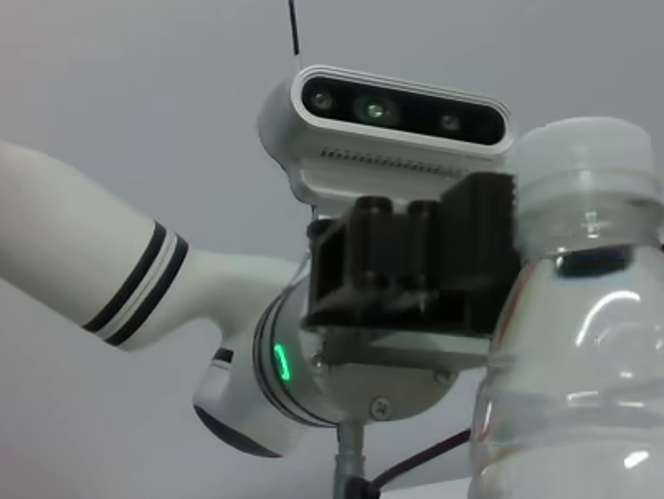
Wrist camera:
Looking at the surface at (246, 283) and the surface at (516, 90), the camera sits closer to the surface at (246, 283).
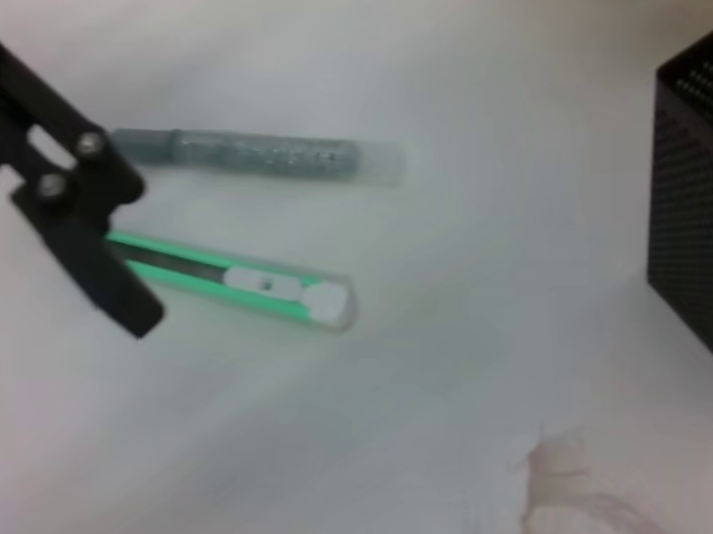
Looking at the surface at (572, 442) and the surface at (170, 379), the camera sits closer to the surface at (572, 442).
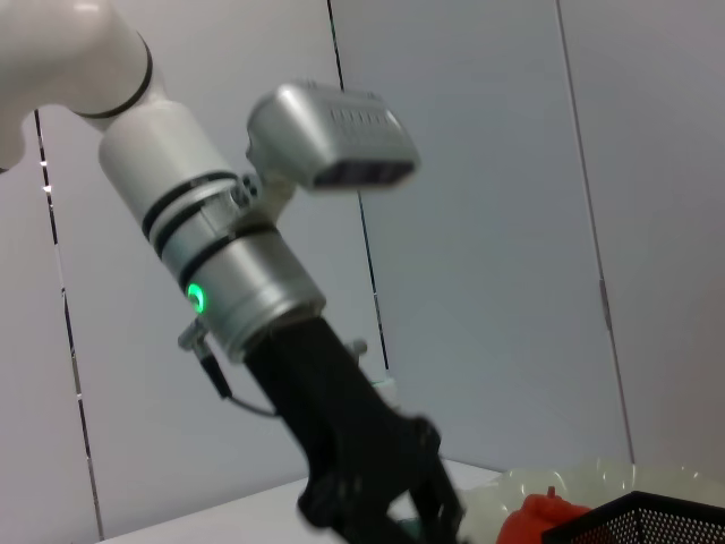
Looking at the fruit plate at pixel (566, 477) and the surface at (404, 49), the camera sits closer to the fruit plate at pixel (566, 477).
